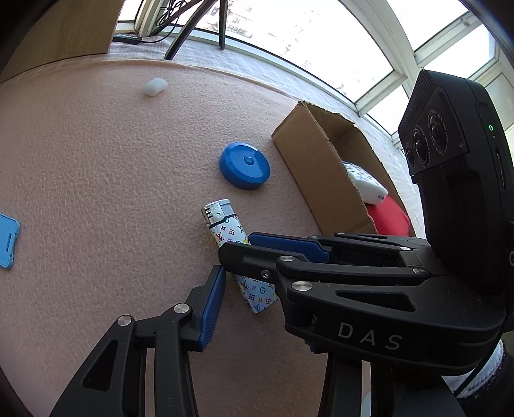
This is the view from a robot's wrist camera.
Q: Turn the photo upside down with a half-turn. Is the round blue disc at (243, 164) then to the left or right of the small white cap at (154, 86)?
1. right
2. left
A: 2
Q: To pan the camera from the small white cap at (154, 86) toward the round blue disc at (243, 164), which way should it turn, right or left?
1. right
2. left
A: 1
